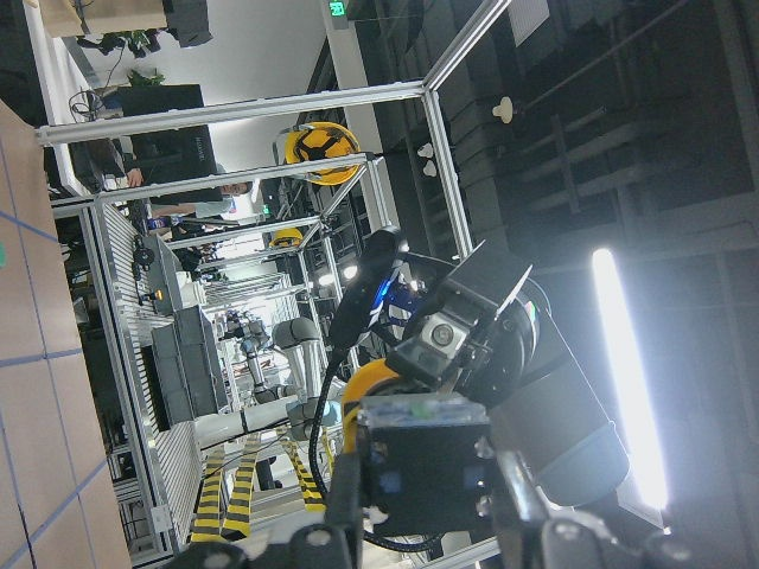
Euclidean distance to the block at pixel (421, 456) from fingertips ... 2.6cm.
